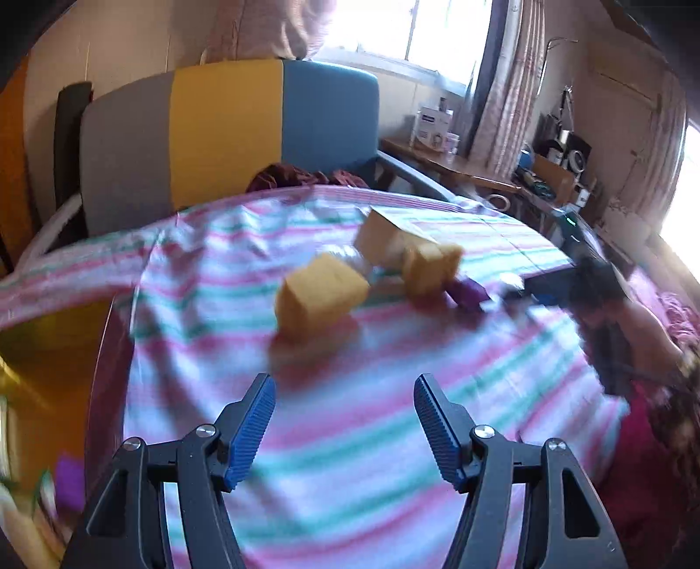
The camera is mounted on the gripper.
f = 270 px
> How long is it, the tan sponge block @ (322, 291)?
A: 5.6 centimeters
B: 3.7 centimeters
C: 2.4 centimeters
D: 8.6 centimeters
D
> To pick up the tan sponge block @ (322, 291), how wide is it across?
A: 8.6 centimeters
B: 5.5 centimeters
B
